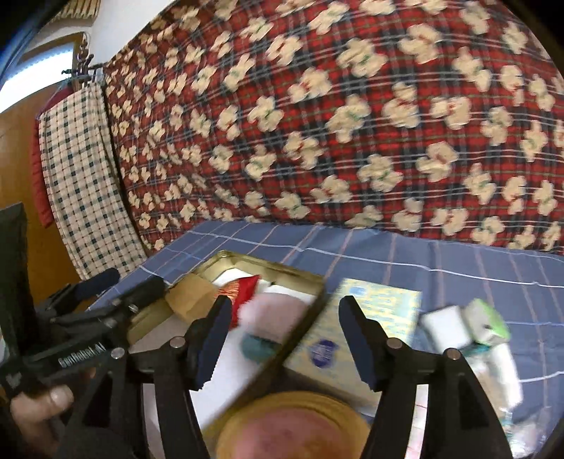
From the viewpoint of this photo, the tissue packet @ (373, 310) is 19.0 cm away.
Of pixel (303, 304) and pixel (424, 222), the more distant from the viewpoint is pixel (424, 222).
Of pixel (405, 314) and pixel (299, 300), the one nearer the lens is pixel (405, 314).
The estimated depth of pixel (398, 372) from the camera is 5.7 cm.
